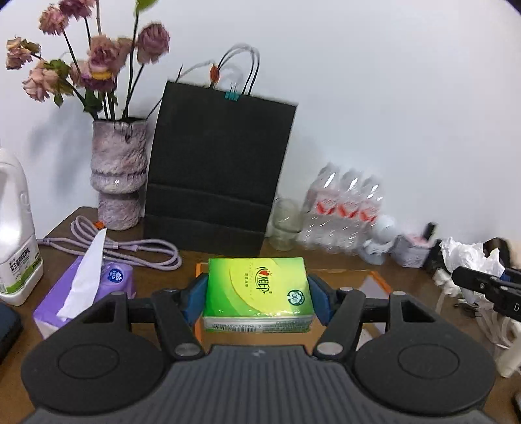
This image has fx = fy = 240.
Order the purple tissue box located at (88, 294) and the black paper bag located at (218, 170) by distance to the camera: which is closest?
The purple tissue box is nearer the lens.
Before I pick it up, is the black paper bag located at (218, 170) wider than 11 cm? (yes/no)
Yes
Between the cardboard box located at (342, 277) and the green tissue pack located at (257, 287), which is nearer the lens?
That's the green tissue pack.
